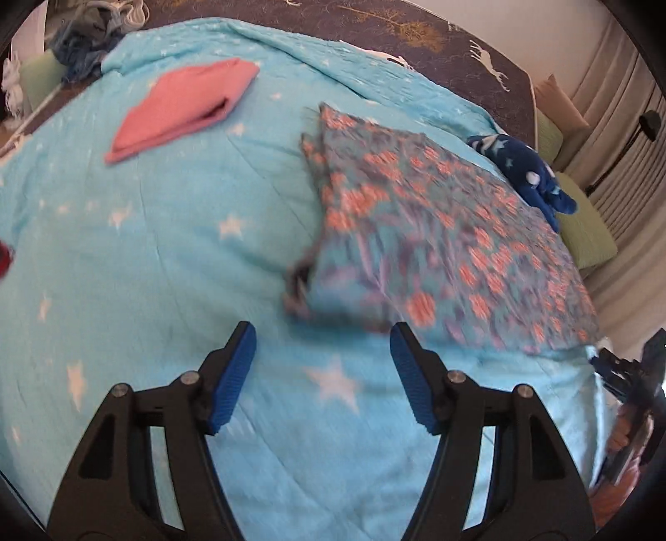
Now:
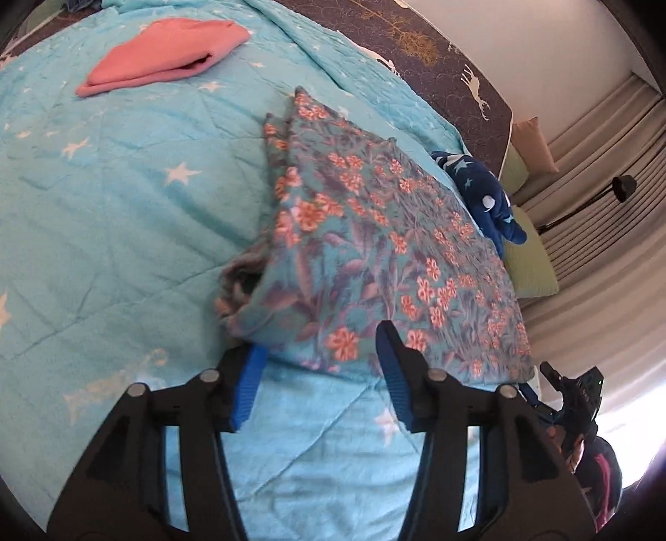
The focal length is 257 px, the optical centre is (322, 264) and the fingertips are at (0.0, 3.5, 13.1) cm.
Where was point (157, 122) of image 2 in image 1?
[195, 177]
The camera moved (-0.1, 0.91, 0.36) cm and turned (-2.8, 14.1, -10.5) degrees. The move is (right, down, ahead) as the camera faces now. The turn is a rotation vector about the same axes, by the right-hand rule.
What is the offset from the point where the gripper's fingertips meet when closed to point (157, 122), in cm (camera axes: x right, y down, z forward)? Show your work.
Match in image 1: (195, 177)
Lens distortion: too large to triangulate
Estimated depth: about 14.0 cm
Right of the camera: about -12.4 cm
Down from the camera: about -10.6 cm
From the fingertips = (right, down, depth) - fingertips = (-12.4, -10.6, 14.0) - (0.0, 3.5, 13.1) = (-12.4, -14.1, 0.9) cm
Would closing now pinch that exact spot? no
